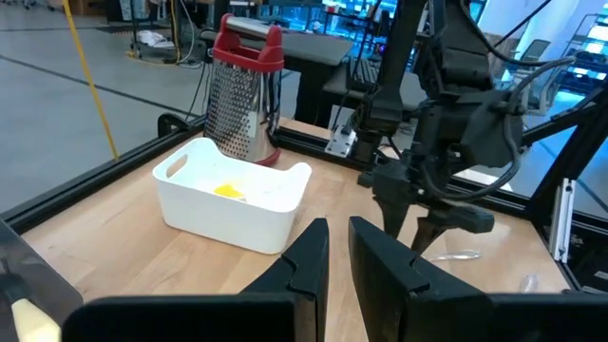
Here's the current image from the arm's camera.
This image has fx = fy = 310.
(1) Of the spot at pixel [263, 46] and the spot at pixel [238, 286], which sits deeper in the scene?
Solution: The spot at pixel [263, 46], it's more distant.
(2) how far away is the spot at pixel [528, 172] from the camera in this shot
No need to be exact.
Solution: 2.8m.
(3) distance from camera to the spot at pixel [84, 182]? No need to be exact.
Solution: I'd estimate 0.4m.
